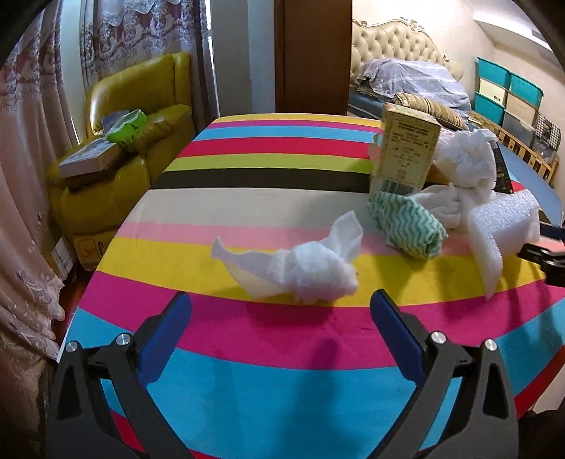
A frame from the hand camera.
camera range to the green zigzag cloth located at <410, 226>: 0.150 metres
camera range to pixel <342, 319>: 0.136 metres
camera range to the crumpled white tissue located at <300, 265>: 0.122 metres
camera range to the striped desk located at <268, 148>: 0.318 metres
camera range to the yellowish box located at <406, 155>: 0.162 metres
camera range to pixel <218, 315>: 0.141 metres
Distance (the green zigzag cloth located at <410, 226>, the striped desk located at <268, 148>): 0.240 metres
